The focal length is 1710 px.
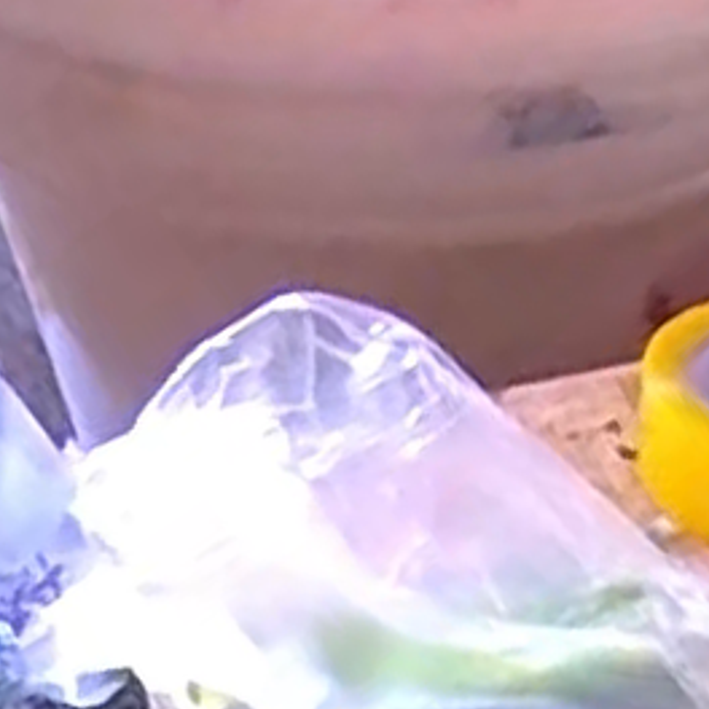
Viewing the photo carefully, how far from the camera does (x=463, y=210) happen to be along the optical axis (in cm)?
100.6

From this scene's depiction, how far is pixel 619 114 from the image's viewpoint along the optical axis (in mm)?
965

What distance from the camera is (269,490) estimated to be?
61.4cm

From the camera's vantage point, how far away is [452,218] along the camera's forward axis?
39.68 inches

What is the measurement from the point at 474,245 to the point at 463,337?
78 millimetres

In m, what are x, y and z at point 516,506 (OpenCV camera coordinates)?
(0.059, 0.055, 0.631)

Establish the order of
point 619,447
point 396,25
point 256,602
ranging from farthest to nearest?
1. point 396,25
2. point 619,447
3. point 256,602

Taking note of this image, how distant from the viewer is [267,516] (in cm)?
61.7

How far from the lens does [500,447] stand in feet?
2.090

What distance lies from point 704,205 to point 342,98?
0.248 meters

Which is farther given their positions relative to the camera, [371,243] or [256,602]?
[371,243]

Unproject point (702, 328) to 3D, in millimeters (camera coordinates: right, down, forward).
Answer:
(154, -12, 766)

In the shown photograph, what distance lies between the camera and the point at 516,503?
63.2 centimetres

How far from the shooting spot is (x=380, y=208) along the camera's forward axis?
1027 mm

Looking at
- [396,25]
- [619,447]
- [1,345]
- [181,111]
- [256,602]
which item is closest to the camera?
[256,602]

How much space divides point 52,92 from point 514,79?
318 mm

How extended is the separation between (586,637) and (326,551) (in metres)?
0.097

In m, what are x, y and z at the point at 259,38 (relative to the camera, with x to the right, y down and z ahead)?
(-0.054, -0.177, 0.953)

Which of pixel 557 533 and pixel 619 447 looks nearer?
pixel 557 533

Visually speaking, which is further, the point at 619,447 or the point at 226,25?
the point at 226,25

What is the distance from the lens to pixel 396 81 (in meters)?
0.950

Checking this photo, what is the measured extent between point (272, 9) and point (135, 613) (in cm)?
43.6

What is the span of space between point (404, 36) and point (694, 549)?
0.339m
